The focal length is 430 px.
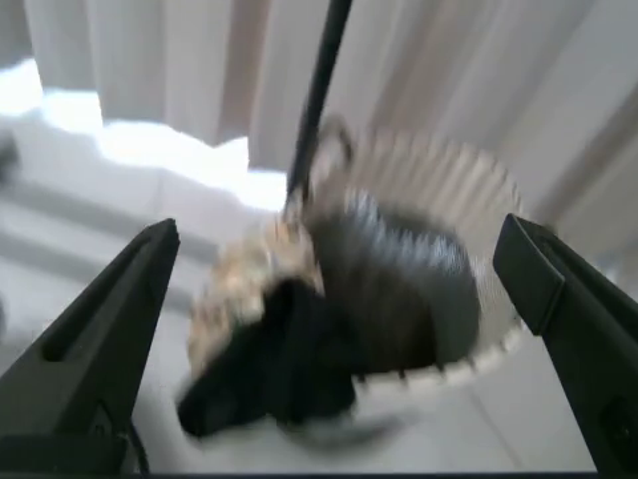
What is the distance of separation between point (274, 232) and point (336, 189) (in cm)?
22.7

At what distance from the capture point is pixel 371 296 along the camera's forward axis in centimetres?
96.1

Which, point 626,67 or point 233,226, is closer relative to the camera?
point 626,67

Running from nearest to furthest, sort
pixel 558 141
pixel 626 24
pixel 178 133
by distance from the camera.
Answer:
pixel 626 24, pixel 558 141, pixel 178 133

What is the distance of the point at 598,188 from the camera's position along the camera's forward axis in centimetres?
105.7

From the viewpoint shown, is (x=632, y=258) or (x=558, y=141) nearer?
(x=558, y=141)

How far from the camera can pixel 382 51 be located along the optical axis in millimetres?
891

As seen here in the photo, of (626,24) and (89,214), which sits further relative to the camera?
(89,214)

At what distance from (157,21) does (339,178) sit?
645 mm

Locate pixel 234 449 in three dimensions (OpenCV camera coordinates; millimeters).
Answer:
(-154, 380, 771)

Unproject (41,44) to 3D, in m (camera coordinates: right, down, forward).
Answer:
(-0.730, -0.513, 1.092)

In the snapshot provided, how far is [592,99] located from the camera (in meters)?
0.89

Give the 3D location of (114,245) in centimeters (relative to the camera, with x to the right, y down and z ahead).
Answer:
(-47.1, 1.3, 97.1)

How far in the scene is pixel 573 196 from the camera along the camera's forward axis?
1.08 m

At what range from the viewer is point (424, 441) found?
0.89 metres

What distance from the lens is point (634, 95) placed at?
881 mm

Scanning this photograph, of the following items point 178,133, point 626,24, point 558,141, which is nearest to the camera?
point 626,24

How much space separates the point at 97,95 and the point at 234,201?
47.7 centimetres

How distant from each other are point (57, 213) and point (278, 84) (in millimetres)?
602

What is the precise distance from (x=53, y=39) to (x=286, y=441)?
1.12 m

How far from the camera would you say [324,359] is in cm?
40.1

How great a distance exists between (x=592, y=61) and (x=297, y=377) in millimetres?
852

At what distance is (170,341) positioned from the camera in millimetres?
868
